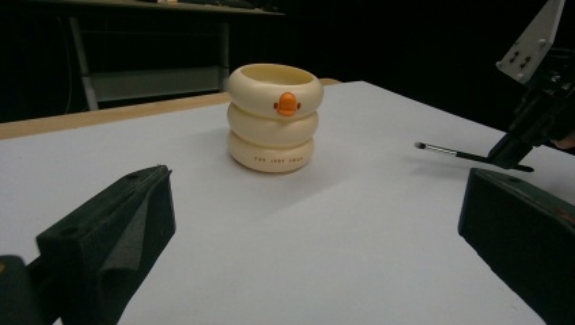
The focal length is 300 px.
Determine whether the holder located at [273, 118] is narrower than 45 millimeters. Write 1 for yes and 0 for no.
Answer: 0
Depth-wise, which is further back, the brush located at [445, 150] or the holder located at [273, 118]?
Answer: The brush.
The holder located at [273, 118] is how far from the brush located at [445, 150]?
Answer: That's roughly 235 millimeters.
